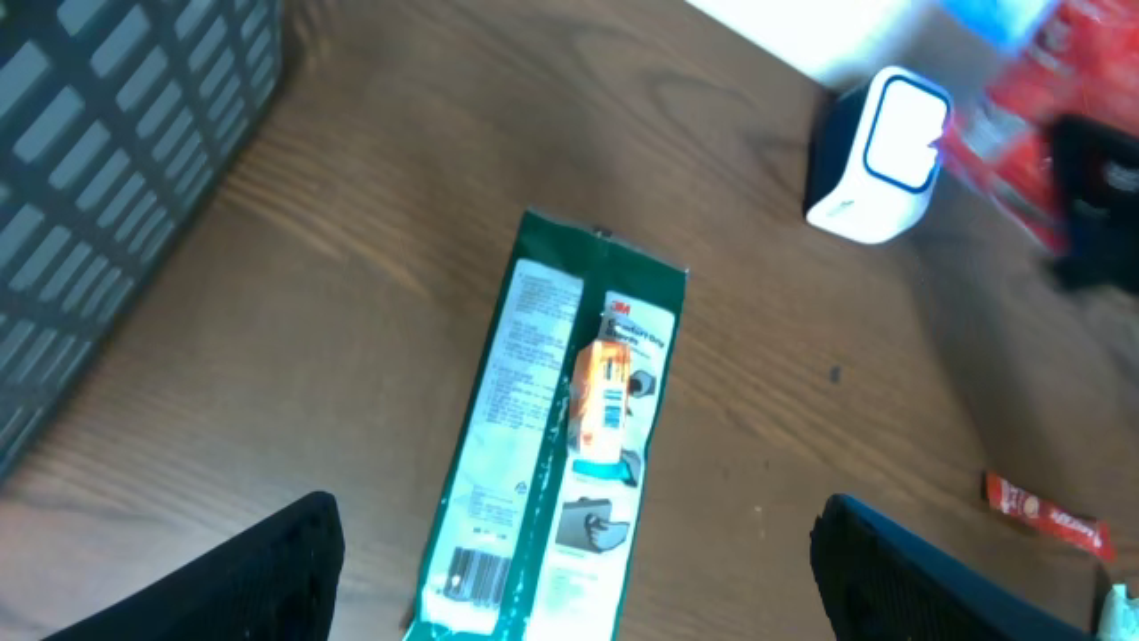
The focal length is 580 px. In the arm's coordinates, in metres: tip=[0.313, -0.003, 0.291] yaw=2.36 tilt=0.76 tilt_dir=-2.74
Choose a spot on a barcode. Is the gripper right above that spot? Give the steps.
Barcode: at (476, 576)
Going straight down, the gripper lands at: (410, 476)
Error right in the picture: about 0.041 m
Error up in the picture: about -0.059 m
Picture right, in the arm's axes = (cos(yaw), sin(yaw)) = (cos(2.36), sin(2.36)) = (-0.710, 0.704)
Picture up, in the arm's axes = (-sin(yaw), cos(yaw)) = (-0.704, -0.710)
Move = error right * picture right + error up * picture up = 0.041 * (-0.710, 0.704) + (-0.059) * (-0.704, -0.710) = (0.012, 0.071) m
New position = tip + move = (0.313, -0.003) + (0.012, 0.071) = (0.325, 0.068) m
Distance to move = sqrt(0.012^2 + 0.071^2) = 0.072 m
Lined up (within 0.02 m)? 0.072 >= 0.02, so no
